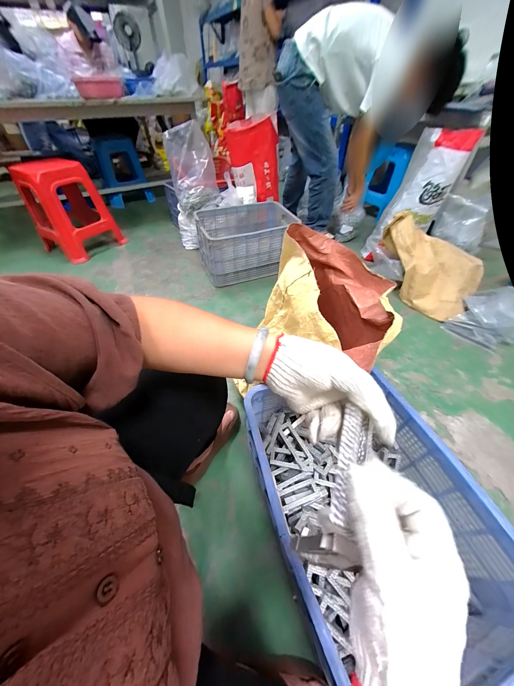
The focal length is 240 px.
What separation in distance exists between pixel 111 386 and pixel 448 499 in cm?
65.0

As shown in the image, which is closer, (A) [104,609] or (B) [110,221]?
(A) [104,609]

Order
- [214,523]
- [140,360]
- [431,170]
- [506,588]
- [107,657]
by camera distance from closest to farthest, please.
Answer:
[107,657]
[140,360]
[506,588]
[214,523]
[431,170]

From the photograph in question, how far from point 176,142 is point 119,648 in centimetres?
171.8

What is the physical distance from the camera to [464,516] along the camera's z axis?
0.458 metres

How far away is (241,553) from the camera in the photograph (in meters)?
0.584

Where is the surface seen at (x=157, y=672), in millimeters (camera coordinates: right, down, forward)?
(-63, 208, 150)

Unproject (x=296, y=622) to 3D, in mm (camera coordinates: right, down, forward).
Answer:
(84, 596, 508)

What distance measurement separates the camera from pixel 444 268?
1147mm

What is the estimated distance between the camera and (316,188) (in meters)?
1.507

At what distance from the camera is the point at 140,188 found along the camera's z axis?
82.34 inches

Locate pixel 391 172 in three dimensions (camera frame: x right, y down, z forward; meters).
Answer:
(1.099, -1.396, 1.948)

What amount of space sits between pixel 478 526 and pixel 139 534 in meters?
0.588

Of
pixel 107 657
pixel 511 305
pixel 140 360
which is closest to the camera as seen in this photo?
pixel 107 657

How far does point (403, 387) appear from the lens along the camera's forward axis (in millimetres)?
890

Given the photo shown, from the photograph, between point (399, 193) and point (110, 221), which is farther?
point (110, 221)

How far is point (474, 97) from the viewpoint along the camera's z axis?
4.833 ft

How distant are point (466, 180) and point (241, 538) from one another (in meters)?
2.308

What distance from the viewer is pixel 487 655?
0.348 meters

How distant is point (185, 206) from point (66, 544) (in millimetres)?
1655

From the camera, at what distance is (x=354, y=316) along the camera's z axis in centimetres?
66.1

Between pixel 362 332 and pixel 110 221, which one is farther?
pixel 110 221

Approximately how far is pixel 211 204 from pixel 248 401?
54.58 inches
